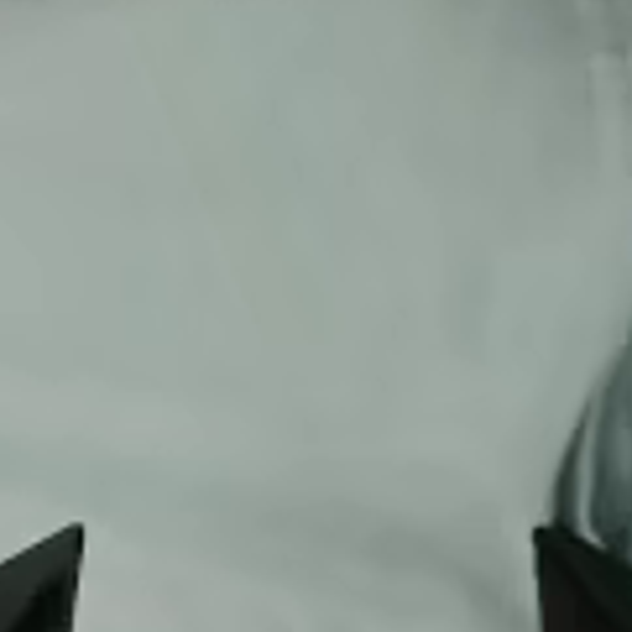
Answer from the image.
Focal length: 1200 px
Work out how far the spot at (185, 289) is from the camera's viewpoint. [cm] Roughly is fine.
26 cm or so.

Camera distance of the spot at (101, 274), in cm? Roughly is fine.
Depth: 28 cm.

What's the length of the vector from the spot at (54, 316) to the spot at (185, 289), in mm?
I get 46 mm.

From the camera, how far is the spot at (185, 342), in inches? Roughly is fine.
11 in, roughly.

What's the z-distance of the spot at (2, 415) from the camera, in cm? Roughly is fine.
The spot at (2, 415) sits about 32 cm away.

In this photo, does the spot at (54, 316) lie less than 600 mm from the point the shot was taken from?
yes

